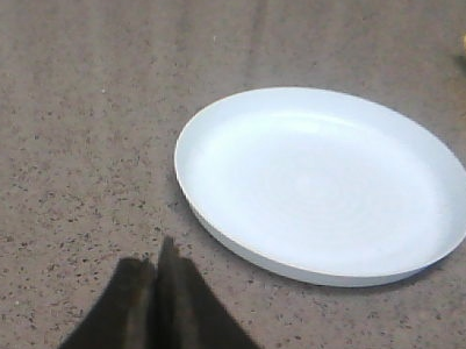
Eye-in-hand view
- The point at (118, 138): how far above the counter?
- 0.0 centimeters.
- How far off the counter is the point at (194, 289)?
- 16.4 centimeters.
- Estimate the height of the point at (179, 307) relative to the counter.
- 16.7 centimeters.
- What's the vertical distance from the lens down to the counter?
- 24.3 centimeters.
